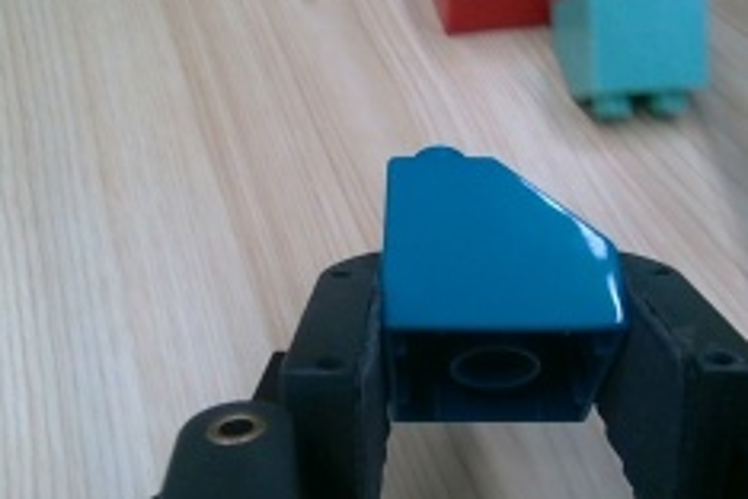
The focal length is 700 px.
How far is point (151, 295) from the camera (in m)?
0.151
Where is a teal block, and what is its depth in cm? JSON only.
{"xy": [628, 17], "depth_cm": 17.4}
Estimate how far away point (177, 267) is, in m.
0.155
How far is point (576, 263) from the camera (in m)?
0.090
